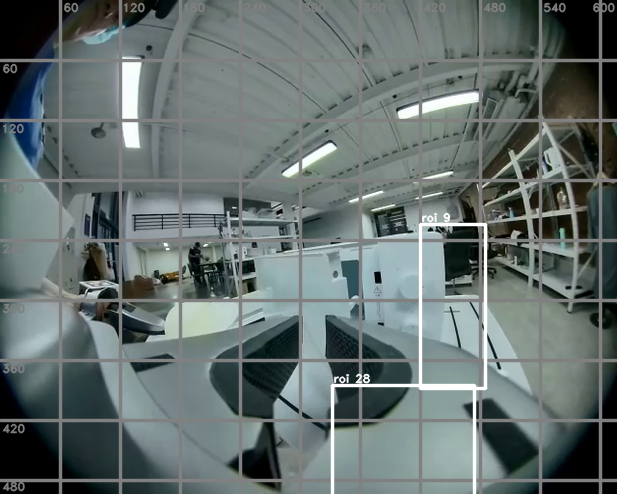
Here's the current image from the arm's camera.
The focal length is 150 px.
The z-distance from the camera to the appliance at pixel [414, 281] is 0.17 metres.
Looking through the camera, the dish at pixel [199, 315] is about 0.16 metres away.
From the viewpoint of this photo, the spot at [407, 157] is 2.64 metres away.
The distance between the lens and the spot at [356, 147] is 2.55 metres.
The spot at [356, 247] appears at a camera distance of 0.27 metres.
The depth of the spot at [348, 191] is 4.55 metres.
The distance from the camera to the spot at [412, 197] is 4.18 metres.
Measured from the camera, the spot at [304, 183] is 3.95 metres away.
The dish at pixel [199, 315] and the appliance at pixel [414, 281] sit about 0.29 metres from each other.
